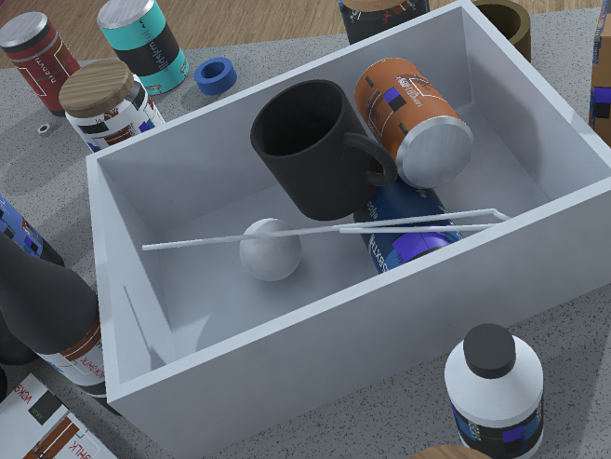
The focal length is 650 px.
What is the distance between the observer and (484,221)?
58.2 cm

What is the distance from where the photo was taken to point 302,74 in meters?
0.597

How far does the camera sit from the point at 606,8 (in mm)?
483

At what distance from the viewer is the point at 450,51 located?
0.625m

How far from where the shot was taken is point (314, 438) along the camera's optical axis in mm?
507

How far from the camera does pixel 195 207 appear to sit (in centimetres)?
67.6

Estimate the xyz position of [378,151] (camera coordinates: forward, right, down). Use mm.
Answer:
(477, 53, -57)

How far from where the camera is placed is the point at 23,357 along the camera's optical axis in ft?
1.964

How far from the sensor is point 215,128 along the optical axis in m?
0.613

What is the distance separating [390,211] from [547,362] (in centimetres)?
16.6

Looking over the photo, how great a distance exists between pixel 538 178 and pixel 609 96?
3.90 inches

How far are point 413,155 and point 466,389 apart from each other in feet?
0.623

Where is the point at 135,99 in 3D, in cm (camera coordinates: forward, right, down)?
(66.8, -17.2, -13.2)

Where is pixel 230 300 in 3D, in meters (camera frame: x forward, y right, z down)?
(0.609, -0.069, 0.065)

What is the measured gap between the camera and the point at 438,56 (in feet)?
2.051

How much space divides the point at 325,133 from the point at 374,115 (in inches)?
1.97

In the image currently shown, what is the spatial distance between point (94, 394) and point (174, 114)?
1.291ft
